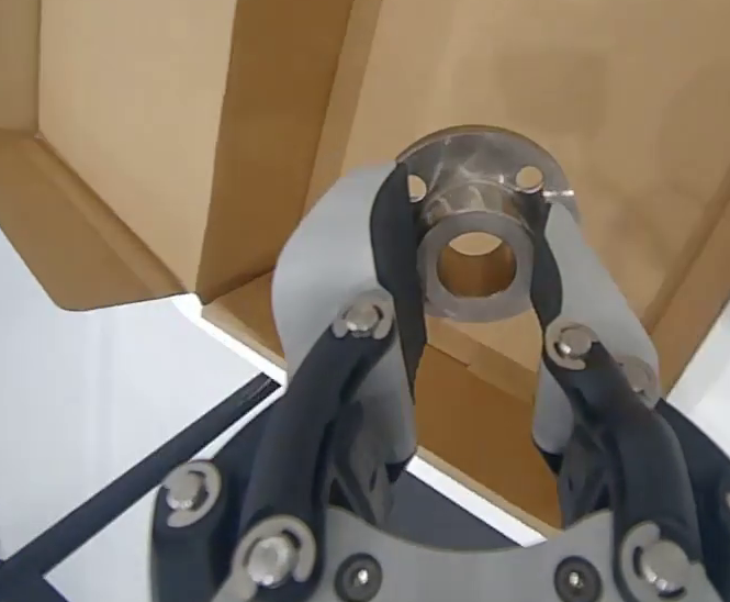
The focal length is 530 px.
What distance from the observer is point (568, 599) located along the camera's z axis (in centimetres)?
6.4

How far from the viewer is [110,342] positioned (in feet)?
5.01

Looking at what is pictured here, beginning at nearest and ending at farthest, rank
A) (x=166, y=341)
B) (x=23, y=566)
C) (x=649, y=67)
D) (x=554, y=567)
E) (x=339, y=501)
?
(x=554, y=567), (x=339, y=501), (x=649, y=67), (x=23, y=566), (x=166, y=341)

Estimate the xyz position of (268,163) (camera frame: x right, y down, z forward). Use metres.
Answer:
(-0.049, -0.070, 0.268)

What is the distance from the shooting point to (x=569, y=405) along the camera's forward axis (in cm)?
8.5

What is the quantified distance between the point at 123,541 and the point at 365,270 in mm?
2181

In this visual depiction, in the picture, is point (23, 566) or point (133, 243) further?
point (23, 566)

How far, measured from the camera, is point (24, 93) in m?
0.34

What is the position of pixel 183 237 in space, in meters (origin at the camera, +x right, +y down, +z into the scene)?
(-0.088, -0.031, 0.270)

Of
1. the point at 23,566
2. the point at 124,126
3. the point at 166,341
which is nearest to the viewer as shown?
the point at 124,126

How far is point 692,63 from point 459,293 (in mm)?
148

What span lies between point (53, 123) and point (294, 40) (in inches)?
7.40

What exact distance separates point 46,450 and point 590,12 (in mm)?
2224

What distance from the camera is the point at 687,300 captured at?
203mm

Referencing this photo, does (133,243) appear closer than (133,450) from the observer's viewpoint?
Yes

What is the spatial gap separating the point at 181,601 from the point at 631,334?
0.08 m

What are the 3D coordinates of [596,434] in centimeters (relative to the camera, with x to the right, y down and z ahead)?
(3.5, 2.0, 7.9)

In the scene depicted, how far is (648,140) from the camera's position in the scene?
202 mm

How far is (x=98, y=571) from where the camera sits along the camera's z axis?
2188mm

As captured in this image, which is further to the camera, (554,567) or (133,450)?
(133,450)

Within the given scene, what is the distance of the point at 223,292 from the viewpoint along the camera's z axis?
28.4cm

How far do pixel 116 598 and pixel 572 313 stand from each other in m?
2.55

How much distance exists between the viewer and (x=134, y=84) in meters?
0.27
